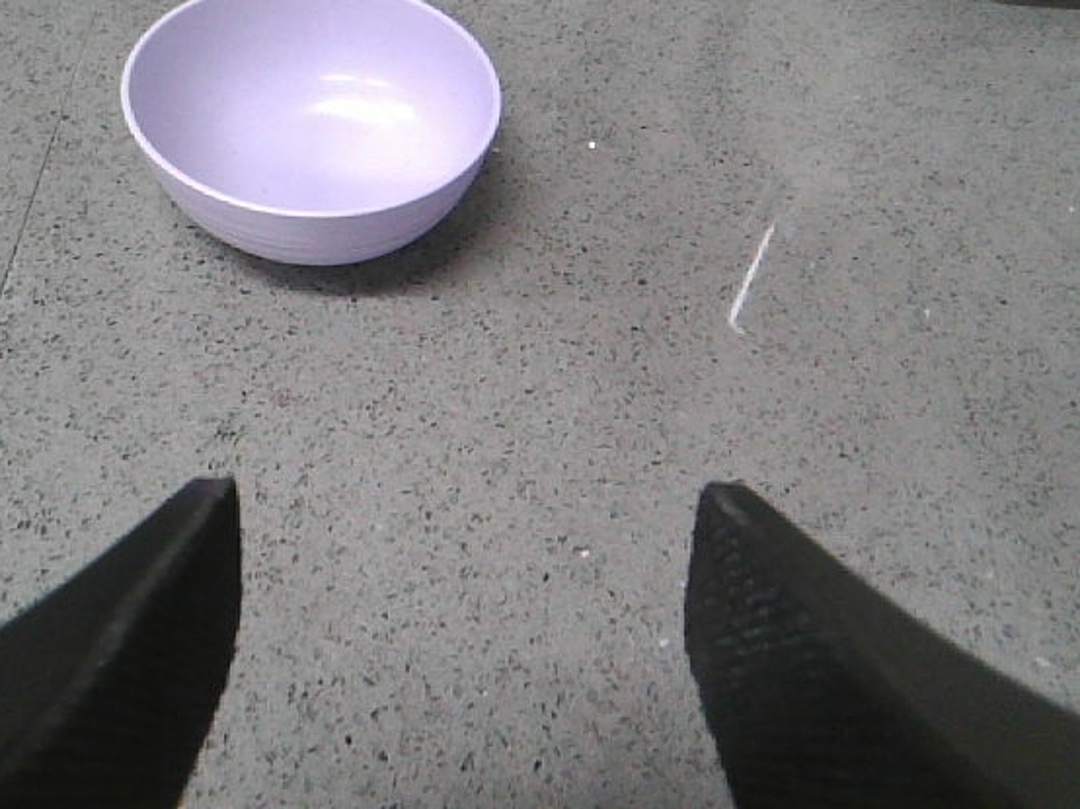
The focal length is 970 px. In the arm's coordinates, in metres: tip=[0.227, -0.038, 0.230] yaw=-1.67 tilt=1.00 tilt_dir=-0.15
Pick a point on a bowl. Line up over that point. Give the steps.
Bowl: pixel (314, 115)
Spot straight below the gripper: (407, 797)
Error right in the picture ≈ -0.050 m
Error up in the picture ≈ 0.253 m
Picture right, in the arm's axes = (cos(yaw), sin(yaw)) = (cos(-1.67), sin(-1.67)) = (-0.099, -0.995)
Picture up, in the arm's axes = (-sin(yaw), cos(yaw)) = (0.995, -0.099)
Move = error right × picture right + error up × picture up = -0.050 × (-0.099, -0.995) + 0.253 × (0.995, -0.099) = (0.257, 0.025) m
New position = tip + move = (0.227, -0.038) + (0.257, 0.025) = (0.484, -0.013) m
Length of the move = √(0.257² + 0.025²) = 0.258 m
Lined up before moving (within 0.02 m)? 0.258 ≥ 0.02, so no
